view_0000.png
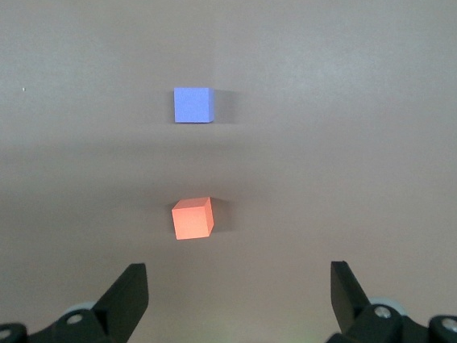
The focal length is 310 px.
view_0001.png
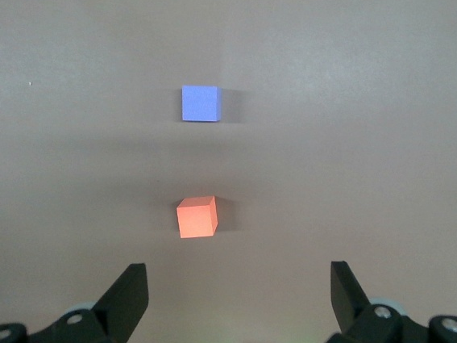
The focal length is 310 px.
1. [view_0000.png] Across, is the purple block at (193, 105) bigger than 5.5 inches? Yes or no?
no
